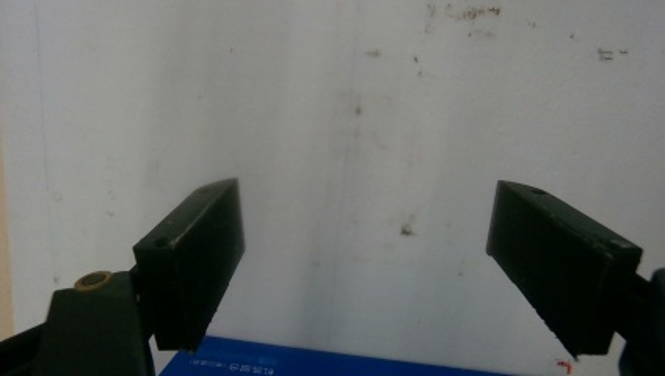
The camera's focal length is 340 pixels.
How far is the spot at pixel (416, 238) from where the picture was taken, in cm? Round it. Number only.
20
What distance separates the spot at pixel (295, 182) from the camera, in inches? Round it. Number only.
8
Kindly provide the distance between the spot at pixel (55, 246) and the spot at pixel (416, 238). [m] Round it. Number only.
0.22
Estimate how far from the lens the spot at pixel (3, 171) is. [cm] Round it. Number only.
20
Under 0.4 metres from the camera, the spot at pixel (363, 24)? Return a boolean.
True
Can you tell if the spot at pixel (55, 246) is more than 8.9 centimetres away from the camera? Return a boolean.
True
